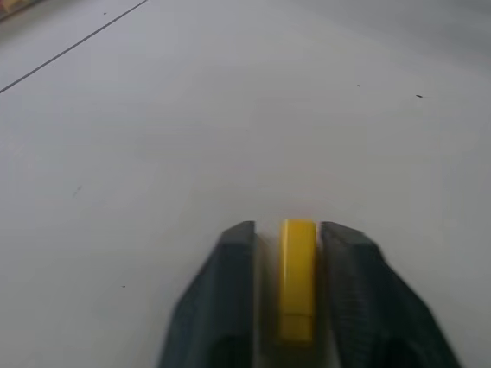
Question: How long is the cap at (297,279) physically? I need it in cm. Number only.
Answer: 3.3

